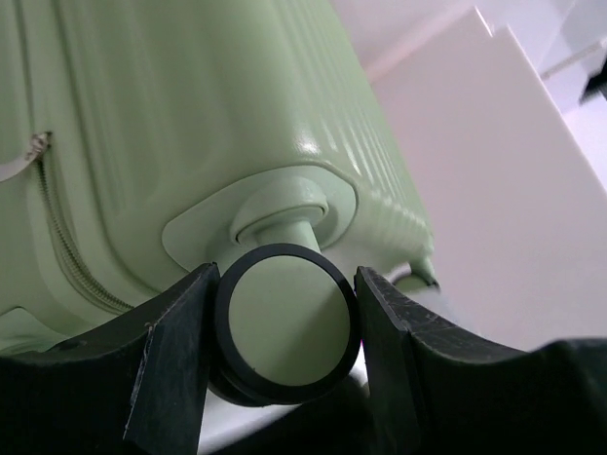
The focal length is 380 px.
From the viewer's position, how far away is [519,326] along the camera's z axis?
77.1 centimetres

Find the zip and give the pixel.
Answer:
(58, 227)

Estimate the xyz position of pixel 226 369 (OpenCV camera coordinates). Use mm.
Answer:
(-24, 44, 116)

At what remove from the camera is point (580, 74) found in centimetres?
152.2

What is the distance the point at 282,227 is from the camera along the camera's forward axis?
178 mm

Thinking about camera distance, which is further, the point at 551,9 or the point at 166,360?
the point at 551,9

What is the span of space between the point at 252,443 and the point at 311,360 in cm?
7.1

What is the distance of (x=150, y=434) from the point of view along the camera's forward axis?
0.080 meters

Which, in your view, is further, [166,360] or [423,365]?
[166,360]

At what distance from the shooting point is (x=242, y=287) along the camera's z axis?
127 mm

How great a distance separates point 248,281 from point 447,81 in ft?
3.003

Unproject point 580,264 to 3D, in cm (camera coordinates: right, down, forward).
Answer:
(52.1, 7.0, 70.8)

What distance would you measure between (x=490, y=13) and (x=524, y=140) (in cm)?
38.6

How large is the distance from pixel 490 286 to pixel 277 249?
0.801 metres

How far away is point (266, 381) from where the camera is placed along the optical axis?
0.384 feet

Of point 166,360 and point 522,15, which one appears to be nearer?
point 166,360

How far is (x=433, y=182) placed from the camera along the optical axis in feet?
2.952

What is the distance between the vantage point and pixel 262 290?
129mm
